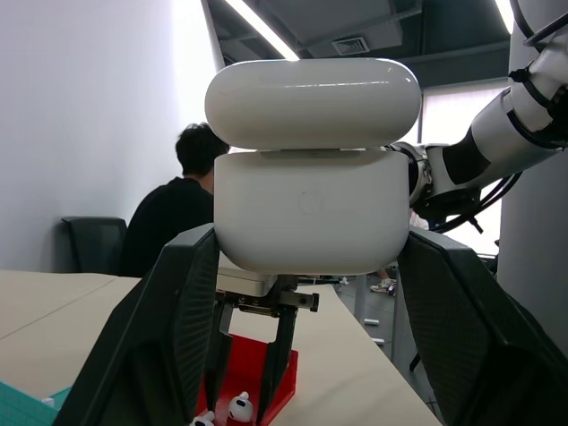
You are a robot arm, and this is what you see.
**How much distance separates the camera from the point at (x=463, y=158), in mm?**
The camera is 329 mm from the point at (x=463, y=158).

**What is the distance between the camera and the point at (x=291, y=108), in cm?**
Looks like 7.7 cm.

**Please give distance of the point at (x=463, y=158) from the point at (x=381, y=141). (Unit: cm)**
roughly 28.8 cm

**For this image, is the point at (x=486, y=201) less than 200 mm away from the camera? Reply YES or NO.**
NO

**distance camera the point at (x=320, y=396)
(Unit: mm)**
324 mm from the camera.

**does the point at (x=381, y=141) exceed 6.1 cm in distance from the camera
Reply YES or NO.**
YES

